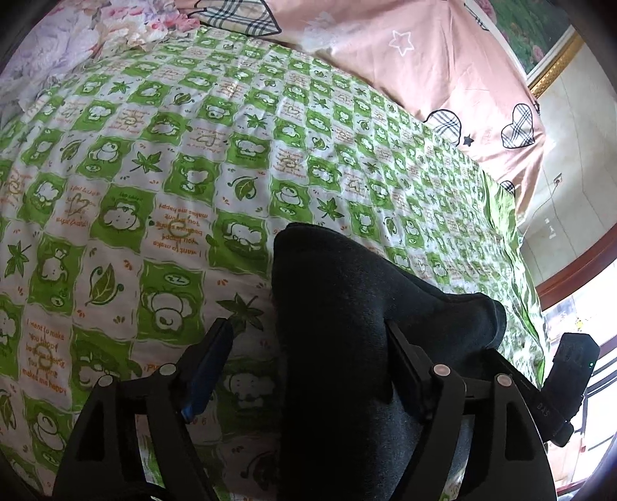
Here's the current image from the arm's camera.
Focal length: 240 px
> Point to the green-and-white checked bedsheet.
(162,162)
